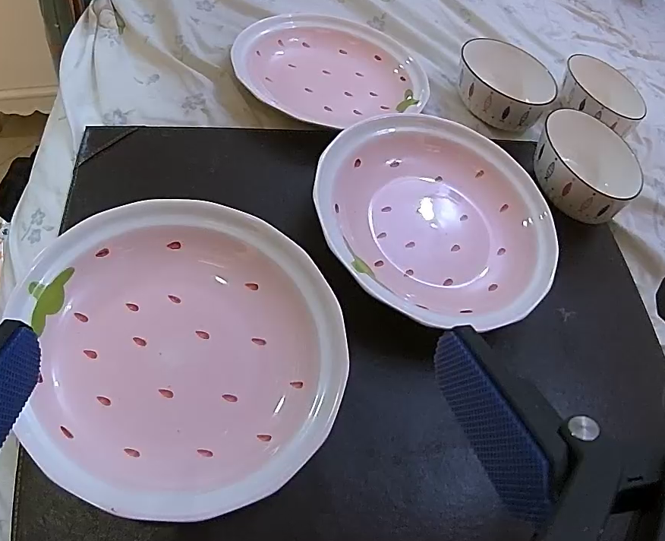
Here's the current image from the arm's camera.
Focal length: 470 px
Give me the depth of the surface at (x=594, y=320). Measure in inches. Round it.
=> Its depth is about 14 in.
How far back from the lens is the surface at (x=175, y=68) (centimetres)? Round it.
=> It's about 40 cm away.
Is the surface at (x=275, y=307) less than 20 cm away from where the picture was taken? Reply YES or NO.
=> NO
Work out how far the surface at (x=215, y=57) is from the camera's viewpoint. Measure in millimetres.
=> 423 mm from the camera.
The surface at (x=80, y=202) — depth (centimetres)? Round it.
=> It's 31 cm away.
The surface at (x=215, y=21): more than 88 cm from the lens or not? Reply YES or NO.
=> NO
